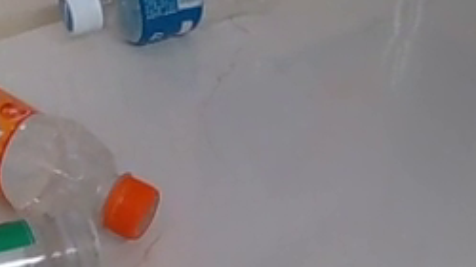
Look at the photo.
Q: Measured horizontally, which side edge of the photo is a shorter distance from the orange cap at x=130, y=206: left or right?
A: Left.
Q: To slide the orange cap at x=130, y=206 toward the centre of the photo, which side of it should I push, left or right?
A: Left.
